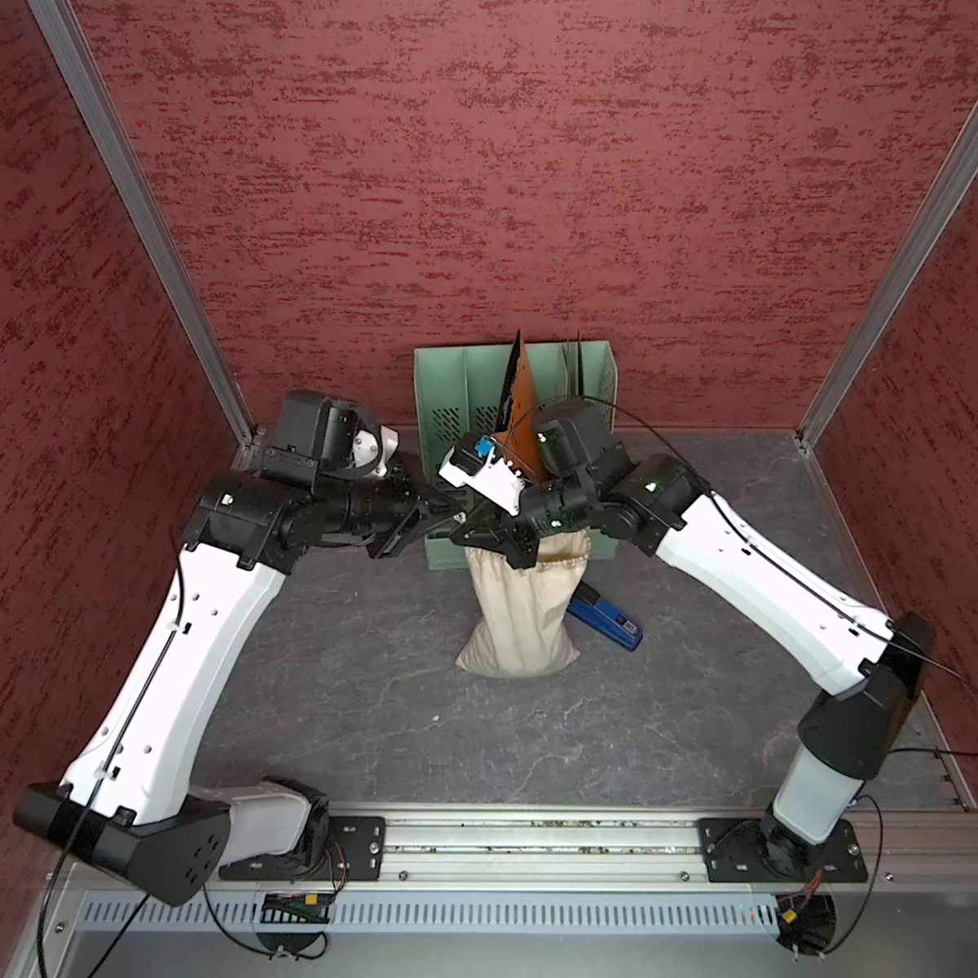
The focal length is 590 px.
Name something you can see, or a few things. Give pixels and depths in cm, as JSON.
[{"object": "aluminium base rail", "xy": [448, 871], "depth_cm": 74.4}]
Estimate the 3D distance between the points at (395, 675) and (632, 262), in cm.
76.4
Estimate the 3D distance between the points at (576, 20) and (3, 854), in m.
1.188
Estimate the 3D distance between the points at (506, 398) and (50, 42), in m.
0.712
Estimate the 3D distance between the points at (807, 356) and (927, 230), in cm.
27.1
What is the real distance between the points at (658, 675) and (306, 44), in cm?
99.1
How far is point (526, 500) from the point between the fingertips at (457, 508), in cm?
8.8
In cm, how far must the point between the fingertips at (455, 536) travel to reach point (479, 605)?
10.8
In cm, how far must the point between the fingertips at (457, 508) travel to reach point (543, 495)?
10.9
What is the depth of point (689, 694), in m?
0.888
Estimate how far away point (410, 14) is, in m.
0.717
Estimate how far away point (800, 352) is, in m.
1.125
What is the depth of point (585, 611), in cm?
94.3
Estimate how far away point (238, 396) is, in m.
1.191
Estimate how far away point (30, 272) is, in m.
0.700
